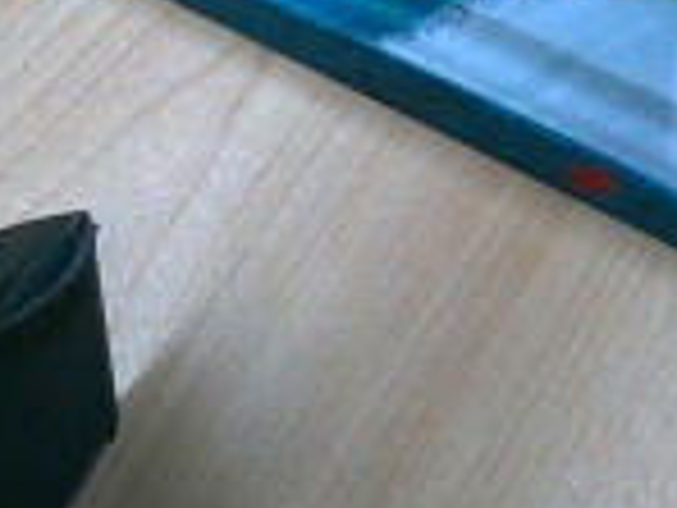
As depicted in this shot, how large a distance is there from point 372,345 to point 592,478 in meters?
0.03

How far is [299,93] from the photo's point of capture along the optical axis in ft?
0.39

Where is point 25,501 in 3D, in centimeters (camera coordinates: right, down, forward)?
(-2.3, 1.9, 7.6)

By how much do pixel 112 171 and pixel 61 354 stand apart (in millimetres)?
39

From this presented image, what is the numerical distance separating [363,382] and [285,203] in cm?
2.3

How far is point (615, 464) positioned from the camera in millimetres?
95

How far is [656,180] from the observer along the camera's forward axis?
9.6 centimetres

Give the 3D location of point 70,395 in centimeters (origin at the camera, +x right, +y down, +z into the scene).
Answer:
(-2.2, 1.2, 8.3)

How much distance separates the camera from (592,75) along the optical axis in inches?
4.01

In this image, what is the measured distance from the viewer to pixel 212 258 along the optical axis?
0.359ft

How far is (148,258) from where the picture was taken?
0.361 feet

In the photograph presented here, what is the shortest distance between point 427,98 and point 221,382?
0.123ft

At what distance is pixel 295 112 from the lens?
117 millimetres

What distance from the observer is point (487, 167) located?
0.357ft

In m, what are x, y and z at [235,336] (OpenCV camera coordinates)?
(-0.010, 0.009, 0.105)

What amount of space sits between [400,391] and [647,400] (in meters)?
0.03

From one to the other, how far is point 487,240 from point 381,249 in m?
0.01

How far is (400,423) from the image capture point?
0.10 metres
